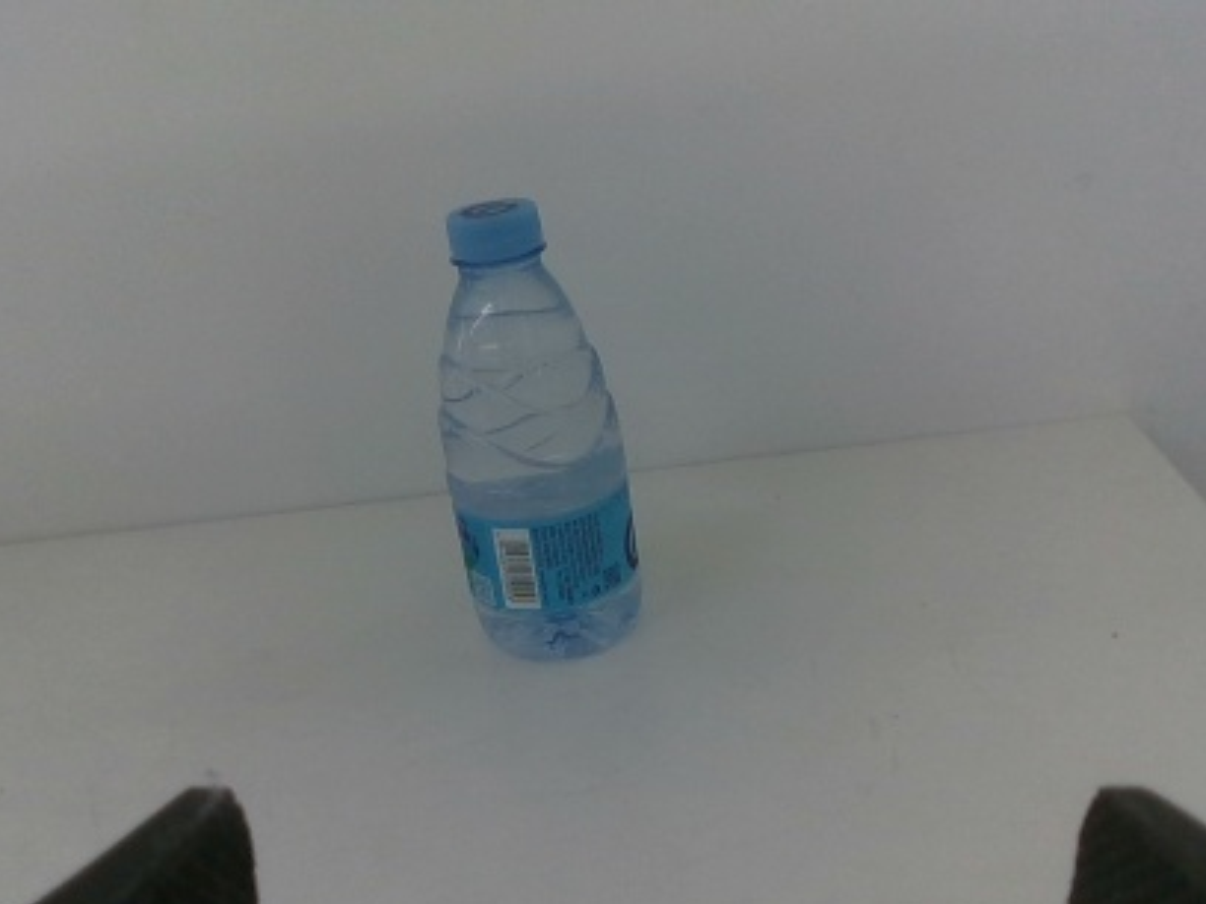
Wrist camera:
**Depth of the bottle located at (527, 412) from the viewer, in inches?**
17.8 in

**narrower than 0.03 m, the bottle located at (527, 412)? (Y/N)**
N

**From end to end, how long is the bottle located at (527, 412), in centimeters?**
16.4 cm

